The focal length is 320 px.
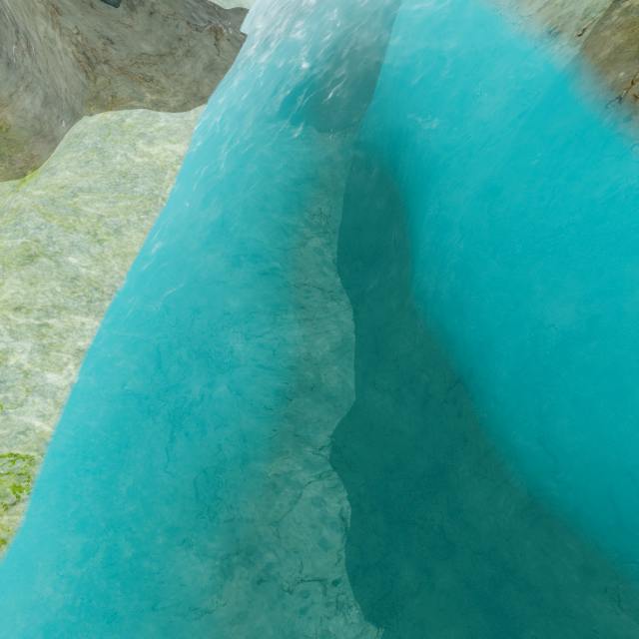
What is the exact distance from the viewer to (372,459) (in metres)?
12.7

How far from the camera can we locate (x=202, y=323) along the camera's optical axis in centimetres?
1269

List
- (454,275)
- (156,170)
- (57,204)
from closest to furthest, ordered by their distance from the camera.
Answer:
(454,275) → (57,204) → (156,170)

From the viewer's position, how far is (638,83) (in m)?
5.29

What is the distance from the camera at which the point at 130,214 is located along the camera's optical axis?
14.4 m

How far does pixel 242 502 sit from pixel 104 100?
22.1 m

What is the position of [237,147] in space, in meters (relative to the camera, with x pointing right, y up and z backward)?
(-4.31, 9.00, -16.70)

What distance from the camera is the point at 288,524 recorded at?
35.3 ft

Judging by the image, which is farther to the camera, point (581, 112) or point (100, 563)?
point (100, 563)

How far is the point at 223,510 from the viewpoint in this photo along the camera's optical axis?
10.7 meters

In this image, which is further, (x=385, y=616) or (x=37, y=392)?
(x=37, y=392)

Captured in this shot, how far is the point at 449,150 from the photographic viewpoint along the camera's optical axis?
8781 mm

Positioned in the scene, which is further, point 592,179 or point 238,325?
point 238,325

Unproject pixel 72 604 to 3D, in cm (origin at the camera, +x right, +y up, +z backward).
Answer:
(-714, -823, -923)

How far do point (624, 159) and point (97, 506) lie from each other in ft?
52.0

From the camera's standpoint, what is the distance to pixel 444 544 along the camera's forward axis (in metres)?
10.7

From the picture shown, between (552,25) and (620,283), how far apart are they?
6046mm

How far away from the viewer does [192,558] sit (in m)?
10.2

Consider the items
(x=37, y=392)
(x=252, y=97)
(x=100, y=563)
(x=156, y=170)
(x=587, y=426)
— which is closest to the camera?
(x=587, y=426)

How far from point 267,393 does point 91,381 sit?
670cm

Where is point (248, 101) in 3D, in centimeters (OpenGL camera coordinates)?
(-422, 1291, -1891)

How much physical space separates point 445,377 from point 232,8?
28272mm

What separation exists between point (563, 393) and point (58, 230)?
59.2 feet
